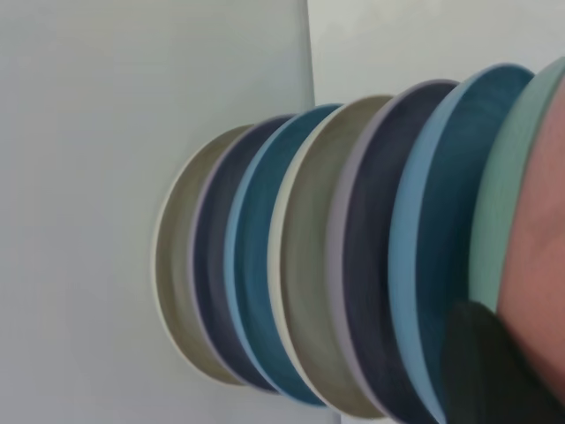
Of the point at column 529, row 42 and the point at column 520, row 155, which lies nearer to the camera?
point at column 520, row 155

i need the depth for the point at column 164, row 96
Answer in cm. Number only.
39.8

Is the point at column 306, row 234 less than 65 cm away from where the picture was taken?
yes

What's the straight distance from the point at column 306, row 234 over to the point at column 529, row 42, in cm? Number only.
21.6

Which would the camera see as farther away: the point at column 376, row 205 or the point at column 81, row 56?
point at column 81, row 56

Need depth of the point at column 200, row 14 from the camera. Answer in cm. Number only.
42.0

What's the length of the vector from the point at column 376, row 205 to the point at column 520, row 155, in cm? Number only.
7.4

